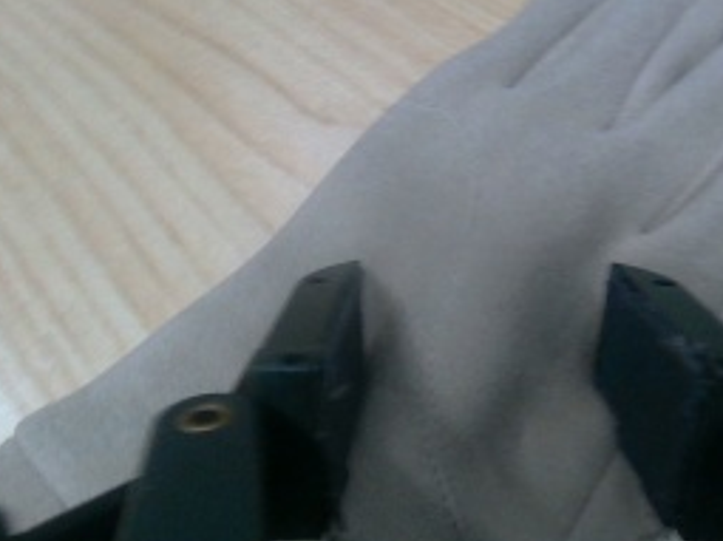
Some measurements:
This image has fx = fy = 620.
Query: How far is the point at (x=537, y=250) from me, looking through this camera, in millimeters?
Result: 98 mm
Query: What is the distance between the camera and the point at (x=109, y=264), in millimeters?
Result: 130 mm
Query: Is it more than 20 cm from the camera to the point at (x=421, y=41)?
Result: No
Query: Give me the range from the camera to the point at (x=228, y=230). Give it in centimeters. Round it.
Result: 13 cm
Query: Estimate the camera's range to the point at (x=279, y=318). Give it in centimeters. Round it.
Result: 8 cm
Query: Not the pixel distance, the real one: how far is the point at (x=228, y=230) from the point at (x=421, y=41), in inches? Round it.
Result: 3 in
